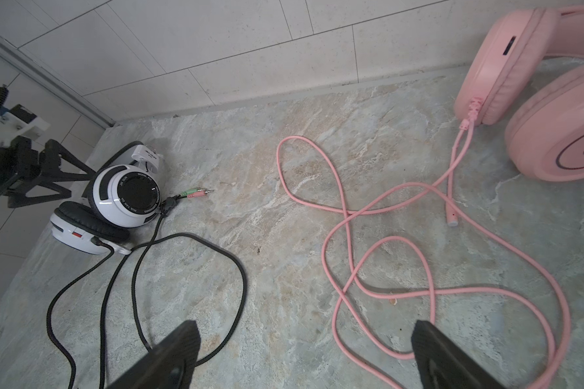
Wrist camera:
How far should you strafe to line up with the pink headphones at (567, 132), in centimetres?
Right 20.8 cm

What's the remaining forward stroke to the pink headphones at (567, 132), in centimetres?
11.5 cm

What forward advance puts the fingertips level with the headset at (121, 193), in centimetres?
25.1 cm

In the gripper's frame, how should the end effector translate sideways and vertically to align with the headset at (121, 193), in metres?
Left 0.272 m, down 0.045 m

